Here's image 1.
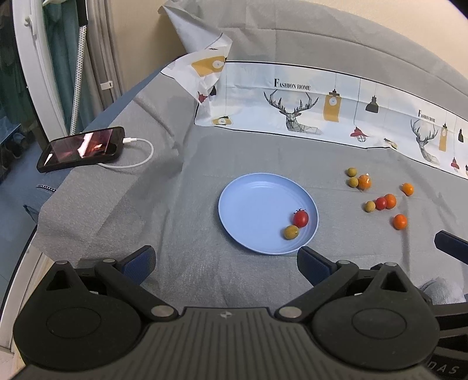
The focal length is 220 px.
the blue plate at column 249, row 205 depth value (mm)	434
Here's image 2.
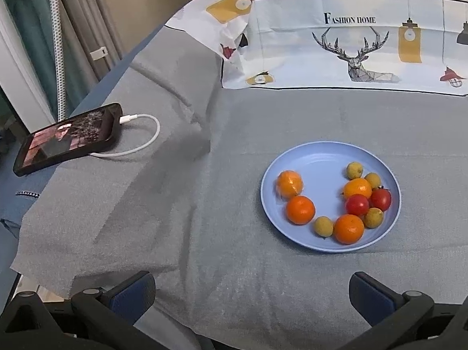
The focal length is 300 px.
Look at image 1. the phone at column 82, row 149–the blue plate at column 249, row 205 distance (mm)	324
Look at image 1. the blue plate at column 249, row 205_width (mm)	197
